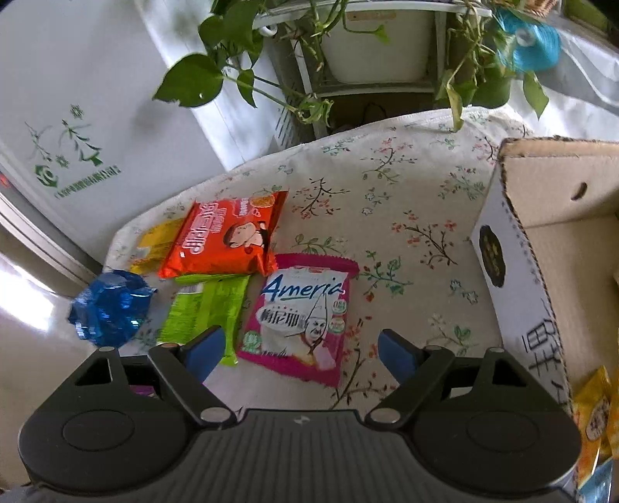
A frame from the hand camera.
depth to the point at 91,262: 0.629 metres.
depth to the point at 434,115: 0.292 metres.
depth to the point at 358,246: 0.218 metres.
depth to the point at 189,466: 0.039 metres.
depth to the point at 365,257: 0.211 metres.
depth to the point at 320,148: 0.302 metres.
